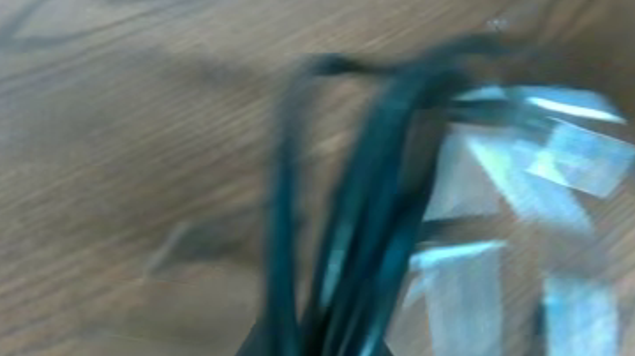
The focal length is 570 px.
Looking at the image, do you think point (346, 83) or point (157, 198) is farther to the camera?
point (346, 83)

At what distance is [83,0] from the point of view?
468 millimetres

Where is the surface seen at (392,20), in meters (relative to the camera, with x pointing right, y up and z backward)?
(0.063, 0.134, -0.478)

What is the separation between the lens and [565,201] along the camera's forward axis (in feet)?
1.371

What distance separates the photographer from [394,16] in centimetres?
47.9

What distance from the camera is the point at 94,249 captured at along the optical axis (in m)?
0.385

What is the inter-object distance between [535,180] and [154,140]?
282mm

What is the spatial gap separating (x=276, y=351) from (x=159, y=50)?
1.349ft

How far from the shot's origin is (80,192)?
0.401 m

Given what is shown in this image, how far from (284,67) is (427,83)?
115mm

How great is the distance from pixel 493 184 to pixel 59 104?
1.077ft

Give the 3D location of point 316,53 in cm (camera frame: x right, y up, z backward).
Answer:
(-0.1, 10.1, -46.0)

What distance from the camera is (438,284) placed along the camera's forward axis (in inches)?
15.26

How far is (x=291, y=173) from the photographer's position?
41.6 centimetres

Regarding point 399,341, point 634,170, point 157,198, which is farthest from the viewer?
point 634,170

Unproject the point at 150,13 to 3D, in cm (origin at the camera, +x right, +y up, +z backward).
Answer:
(-13.8, 13.7, -46.7)

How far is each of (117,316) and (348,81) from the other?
0.238 m

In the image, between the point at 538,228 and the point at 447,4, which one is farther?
the point at 447,4

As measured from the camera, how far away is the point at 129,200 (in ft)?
1.315

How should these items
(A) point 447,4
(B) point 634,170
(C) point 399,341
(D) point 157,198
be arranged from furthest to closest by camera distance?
(A) point 447,4, (B) point 634,170, (D) point 157,198, (C) point 399,341

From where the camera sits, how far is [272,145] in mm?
424

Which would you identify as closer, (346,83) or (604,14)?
(346,83)

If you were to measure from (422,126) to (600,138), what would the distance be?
139 millimetres
